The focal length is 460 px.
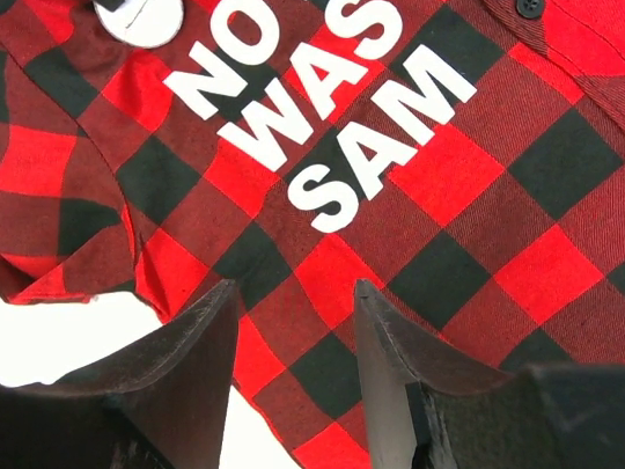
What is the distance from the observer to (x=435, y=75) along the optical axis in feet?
0.70

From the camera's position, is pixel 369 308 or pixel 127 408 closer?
pixel 127 408

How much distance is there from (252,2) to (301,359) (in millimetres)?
185

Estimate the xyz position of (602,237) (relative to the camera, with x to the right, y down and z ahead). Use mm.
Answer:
(138, 2, 214)

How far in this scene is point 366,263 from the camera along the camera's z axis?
223 mm

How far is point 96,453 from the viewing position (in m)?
0.06

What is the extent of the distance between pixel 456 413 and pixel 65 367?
32.7 centimetres

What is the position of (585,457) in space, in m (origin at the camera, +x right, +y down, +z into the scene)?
(0.018, 0.015, 0.030)

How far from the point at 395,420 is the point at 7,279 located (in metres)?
0.26

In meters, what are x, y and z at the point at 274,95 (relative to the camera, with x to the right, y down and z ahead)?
(-0.020, -0.073, 0.237)

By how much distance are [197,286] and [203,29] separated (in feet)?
0.46

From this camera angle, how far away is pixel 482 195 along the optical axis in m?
0.21

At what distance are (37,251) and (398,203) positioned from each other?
0.21 m

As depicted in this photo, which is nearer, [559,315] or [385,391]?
[385,391]

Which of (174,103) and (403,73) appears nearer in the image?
(403,73)

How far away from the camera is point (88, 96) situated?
9.55 inches

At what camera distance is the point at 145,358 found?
0.08m

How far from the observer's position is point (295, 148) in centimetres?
23.5

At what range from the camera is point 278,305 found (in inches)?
9.69

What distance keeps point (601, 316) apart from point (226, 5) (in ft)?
0.80

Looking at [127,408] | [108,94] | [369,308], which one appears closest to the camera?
[127,408]

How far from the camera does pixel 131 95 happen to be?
0.25 meters

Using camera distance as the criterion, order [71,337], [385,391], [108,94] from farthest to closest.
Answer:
1. [71,337]
2. [108,94]
3. [385,391]
